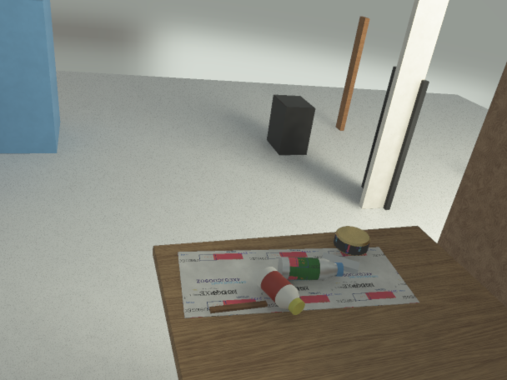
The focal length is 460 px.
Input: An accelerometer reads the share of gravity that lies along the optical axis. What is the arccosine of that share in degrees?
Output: 63°
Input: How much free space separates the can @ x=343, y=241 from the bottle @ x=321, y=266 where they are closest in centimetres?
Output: 8 centimeters
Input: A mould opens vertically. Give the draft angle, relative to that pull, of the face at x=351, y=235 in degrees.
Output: 90°
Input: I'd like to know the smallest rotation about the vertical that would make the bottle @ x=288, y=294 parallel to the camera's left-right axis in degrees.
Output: 55°
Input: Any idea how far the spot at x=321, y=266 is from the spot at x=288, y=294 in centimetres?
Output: 12 centimeters
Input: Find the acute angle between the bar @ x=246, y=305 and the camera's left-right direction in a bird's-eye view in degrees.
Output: 16°
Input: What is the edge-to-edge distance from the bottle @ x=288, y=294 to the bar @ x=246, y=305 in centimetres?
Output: 1 centimeter
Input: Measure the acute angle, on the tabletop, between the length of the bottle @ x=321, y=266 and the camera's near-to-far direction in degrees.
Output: 80°
